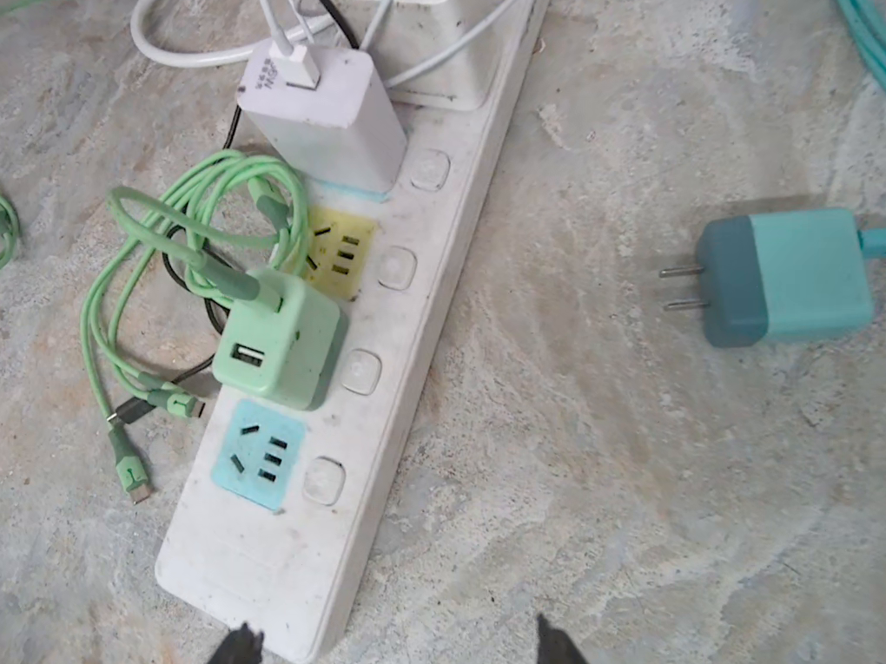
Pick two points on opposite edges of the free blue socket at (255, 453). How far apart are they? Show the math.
Actual size ~ 3.3 cm
Endpoints: (222, 442), (293, 467)
Size in the image = sqrt((293 - 222)**2 + (467 - 442)**2) = 75 px
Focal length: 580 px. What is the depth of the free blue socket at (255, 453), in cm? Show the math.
Distance from the camera = focal length * actual size / size in the image = 580 * 3.3 / 75 = 25.5 cm
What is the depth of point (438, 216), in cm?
24.0
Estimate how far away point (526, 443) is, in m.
0.238
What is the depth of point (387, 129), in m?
0.228
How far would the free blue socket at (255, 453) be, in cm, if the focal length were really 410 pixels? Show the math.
Distance from the camera = focal length * actual size / size in the image = 410 * 3.3 / 75 = 18.0 cm
